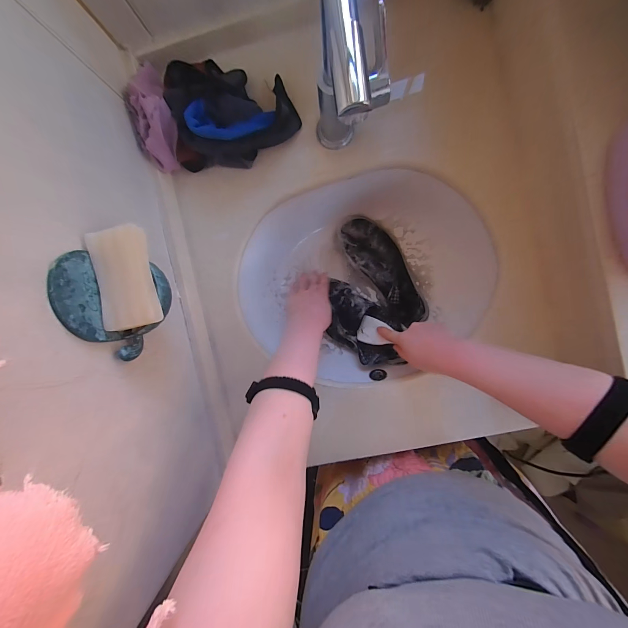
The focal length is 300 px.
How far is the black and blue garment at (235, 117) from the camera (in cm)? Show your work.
Endpoints: (172, 115), (299, 115)
True span ≈ 18.2 cm
Span in the image = 299 - 172 = 127 px
Distance from the camera = focal length · true span / span in the image = 300 · 18.2 / 127 = 43.0 cm
